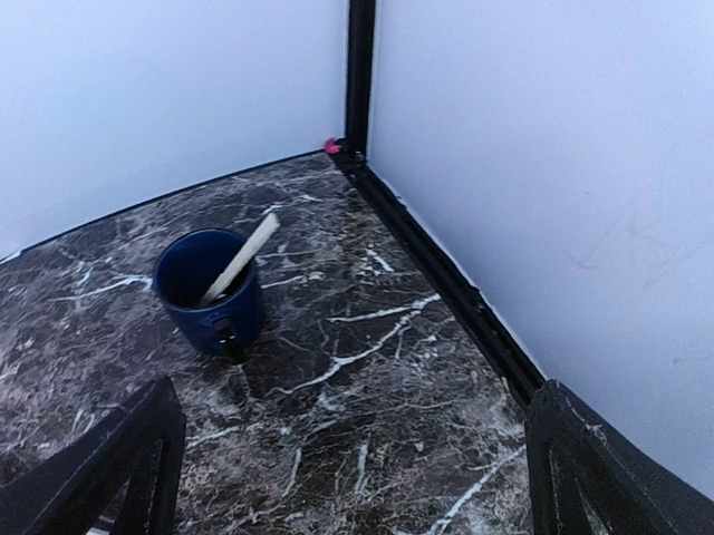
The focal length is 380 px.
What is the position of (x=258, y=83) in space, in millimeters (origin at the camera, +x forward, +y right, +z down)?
(470, -119, -252)

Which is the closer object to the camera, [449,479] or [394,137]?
[449,479]

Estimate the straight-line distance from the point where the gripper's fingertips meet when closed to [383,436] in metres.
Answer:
0.243

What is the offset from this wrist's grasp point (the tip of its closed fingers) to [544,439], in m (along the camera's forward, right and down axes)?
(0.003, 0.050, 0.014)

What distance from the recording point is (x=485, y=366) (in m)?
0.338

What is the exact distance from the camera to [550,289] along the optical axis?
1.074 ft

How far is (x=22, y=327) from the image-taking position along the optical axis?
1.114 ft

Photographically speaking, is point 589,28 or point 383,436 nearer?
point 589,28

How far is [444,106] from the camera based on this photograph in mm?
398

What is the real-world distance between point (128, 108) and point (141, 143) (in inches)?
2.15

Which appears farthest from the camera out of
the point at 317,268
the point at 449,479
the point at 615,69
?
the point at 317,268

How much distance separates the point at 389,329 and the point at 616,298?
0.210 metres

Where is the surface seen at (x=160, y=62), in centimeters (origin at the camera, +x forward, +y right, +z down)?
(38.5, -22.8, -25.3)

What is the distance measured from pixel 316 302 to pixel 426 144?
9.41 inches

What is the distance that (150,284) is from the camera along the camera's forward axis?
0.390 m

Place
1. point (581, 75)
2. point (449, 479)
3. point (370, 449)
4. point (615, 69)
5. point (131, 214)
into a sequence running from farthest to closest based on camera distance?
point (131, 214) → point (449, 479) → point (581, 75) → point (615, 69) → point (370, 449)

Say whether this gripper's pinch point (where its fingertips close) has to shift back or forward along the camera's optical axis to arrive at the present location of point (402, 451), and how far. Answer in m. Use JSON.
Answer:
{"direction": "forward", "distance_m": 0.206}

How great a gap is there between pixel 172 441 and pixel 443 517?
250 mm

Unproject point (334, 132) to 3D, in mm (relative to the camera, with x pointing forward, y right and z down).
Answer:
(586, -19, -219)

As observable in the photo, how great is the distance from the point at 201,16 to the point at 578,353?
0.551 meters

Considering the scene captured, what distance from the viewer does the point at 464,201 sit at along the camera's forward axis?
0.416 m

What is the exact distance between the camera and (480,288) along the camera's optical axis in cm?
42.9

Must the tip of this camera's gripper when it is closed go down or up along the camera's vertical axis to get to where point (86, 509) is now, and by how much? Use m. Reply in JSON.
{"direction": "down", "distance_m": 0.016}

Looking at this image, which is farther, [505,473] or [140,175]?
[140,175]

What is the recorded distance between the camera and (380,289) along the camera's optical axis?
39.6 centimetres

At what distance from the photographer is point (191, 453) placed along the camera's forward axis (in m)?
0.277

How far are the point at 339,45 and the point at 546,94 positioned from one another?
1.054 feet
